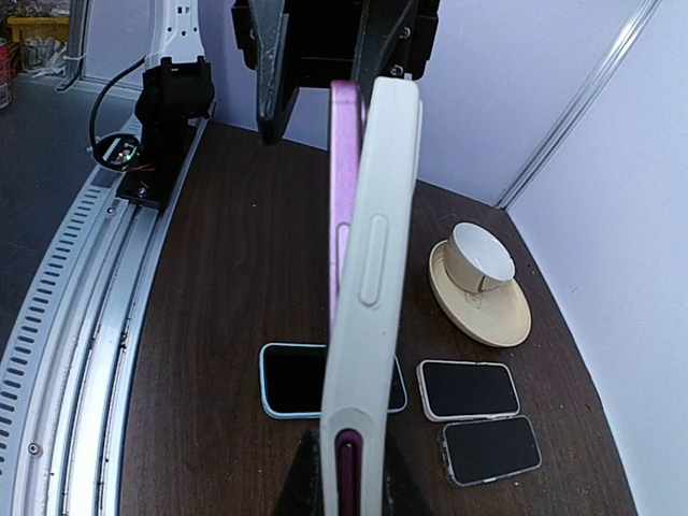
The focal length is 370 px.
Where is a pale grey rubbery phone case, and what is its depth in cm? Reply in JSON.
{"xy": [363, 335], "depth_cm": 6.2}
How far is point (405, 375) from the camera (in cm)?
39.4
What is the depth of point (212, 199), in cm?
45.4
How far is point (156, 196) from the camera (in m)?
0.399
